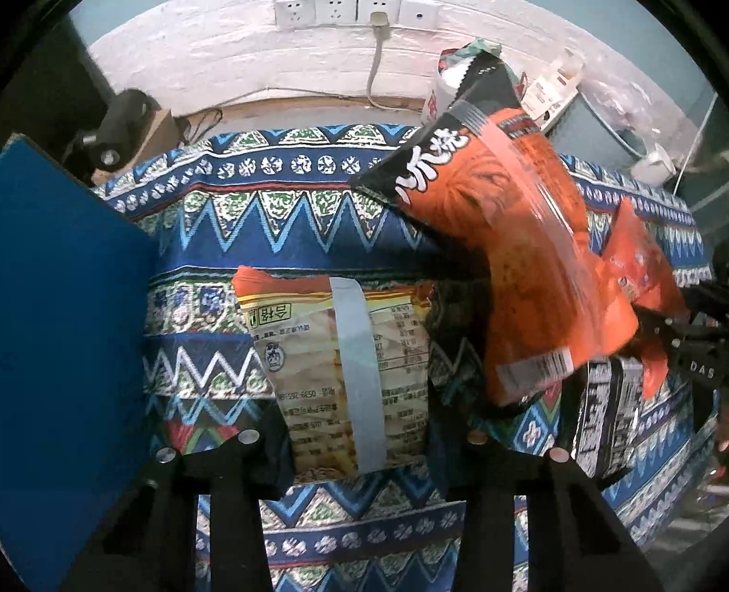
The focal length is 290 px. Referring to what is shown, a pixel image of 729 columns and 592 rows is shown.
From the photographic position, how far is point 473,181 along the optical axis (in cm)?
8.4

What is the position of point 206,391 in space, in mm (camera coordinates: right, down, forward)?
(-72, 43, 112)

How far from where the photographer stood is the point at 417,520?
11.9 cm

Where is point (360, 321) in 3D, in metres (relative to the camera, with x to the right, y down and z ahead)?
(-0.001, 0.007, 0.083)

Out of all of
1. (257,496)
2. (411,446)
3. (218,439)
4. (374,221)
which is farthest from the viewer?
(374,221)

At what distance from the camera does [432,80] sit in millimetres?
556

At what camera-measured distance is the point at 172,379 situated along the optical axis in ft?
0.363

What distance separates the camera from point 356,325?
0.082m

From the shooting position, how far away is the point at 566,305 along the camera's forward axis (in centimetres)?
8.1

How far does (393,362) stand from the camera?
0.272ft

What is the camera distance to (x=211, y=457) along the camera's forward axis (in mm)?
64

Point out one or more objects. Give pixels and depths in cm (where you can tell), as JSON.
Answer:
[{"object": "patterned blue tablecloth", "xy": [250, 212], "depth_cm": 13.9}, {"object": "wall socket strip", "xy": [357, 10]}, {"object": "blue box wall", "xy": [57, 330]}]

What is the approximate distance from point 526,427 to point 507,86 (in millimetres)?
183

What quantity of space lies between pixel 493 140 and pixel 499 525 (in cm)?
10.9

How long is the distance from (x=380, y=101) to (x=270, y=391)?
0.762m

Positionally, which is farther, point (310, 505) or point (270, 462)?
point (310, 505)

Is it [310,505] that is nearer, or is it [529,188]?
[529,188]
